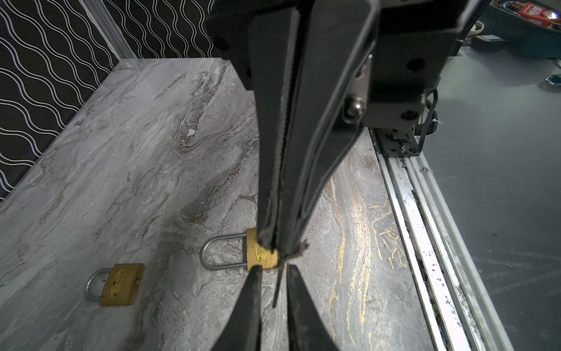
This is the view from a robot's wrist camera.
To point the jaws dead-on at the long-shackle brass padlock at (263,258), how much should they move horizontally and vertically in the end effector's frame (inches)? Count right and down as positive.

(-0.6, 6.1)

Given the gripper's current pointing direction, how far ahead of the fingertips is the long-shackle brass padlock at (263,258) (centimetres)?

13.6

